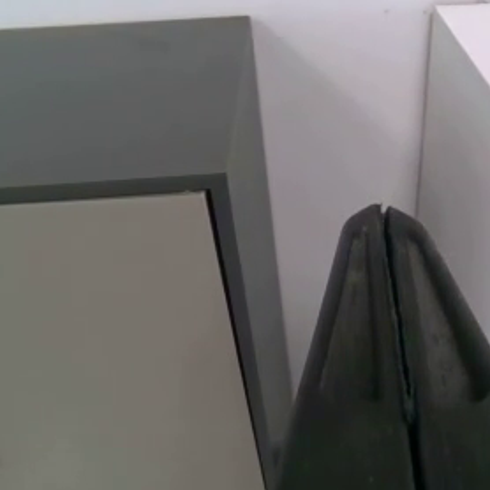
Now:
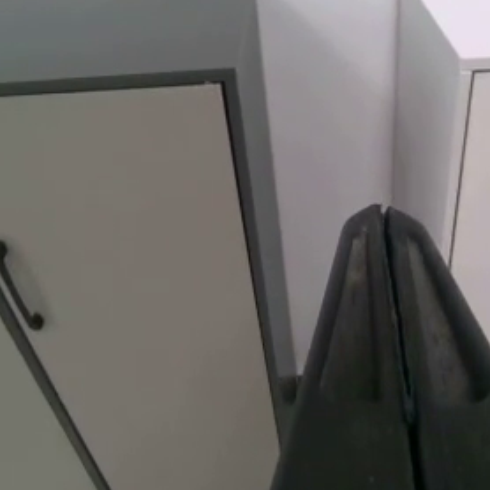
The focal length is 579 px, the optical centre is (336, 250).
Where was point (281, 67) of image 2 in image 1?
[287, 117]
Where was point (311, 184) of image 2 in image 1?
[319, 239]
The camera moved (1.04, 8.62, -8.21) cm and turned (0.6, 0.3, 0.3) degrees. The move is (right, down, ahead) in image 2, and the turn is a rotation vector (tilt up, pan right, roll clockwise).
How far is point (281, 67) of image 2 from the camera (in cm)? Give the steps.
In image 1: (287, 117)
Lens distortion: small
With the camera's turn undone = (287, 117) rotated by (-0.6, -0.3, -0.3) degrees = (283, 124)
Shift in y = 124 - 67 = 57 px
Pixels from centre = 124 - 250 = -126 px
Depth = (focal length × move down - pixels from centre × move ahead) / shift = (579 × 8.62 - (-126) × (-8.21)) / 57 = (4990.98 - 1034.46) / 57 = 3956.52 / 57 = 69.4 cm
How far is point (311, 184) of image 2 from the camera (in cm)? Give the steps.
In image 1: (319, 239)
Lens distortion: small
With the camera's turn undone = (319, 239) rotated by (-0.6, -0.3, -0.3) degrees = (316, 245)
Shift in y = 245 - 184 = 61 px
Pixels from centre = 245 - 250 = -5 px
Depth = (focal length × move down - pixels from centre × move ahead) / shift = (579 × 8.62 - (-5) × (-8.21)) / 61 = (4990.98 - 41.05) / 61 = 4949.93 / 61 = 81.1 cm
